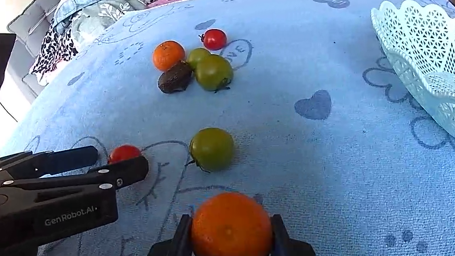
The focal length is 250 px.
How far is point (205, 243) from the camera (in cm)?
10.0
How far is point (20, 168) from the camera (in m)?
0.138
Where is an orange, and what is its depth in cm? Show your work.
Location: (230, 226)
Edge pixels: (191, 234), (272, 234)
Size in the image = 272 - 191 = 81 px
Physical size ≈ 3.5 cm
Distance = focal length · physical size / size in the image = 250 · 3.5 / 81 = 10.8 cm
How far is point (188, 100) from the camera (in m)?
0.235
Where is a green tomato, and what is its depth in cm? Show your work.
Location: (212, 145)
Edge pixels: (189, 149), (234, 149)
Size in the image = 234 - 189 = 45 px
Physical size ≈ 3.0 cm
Distance = focal length · physical size / size in the image = 250 · 3.0 / 45 = 16.7 cm
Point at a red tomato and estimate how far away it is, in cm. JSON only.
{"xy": [215, 39], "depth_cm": 27.7}
